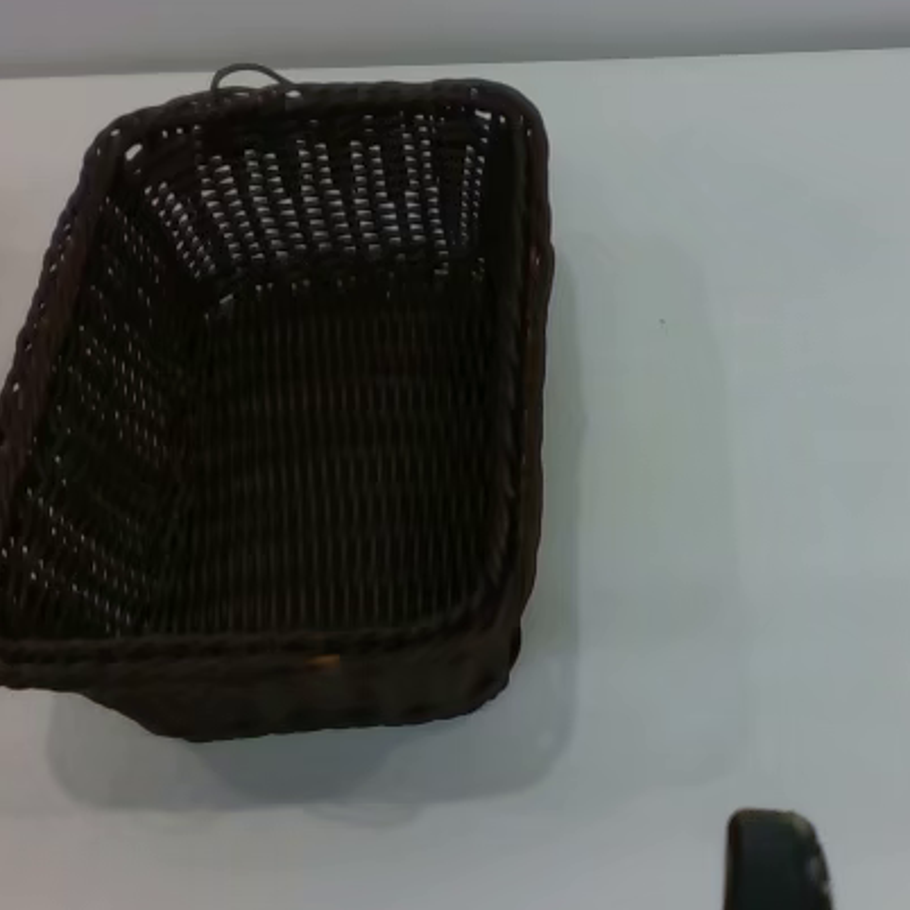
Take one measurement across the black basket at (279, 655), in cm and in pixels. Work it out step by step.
True span ≈ 19.2 cm
Edges: (4, 390), (542, 423)
Apparent span = √((542 - 4)² + (423 - 390)²) = 539 px
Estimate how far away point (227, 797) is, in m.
0.497
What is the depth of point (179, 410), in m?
0.584
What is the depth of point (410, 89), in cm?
57.5
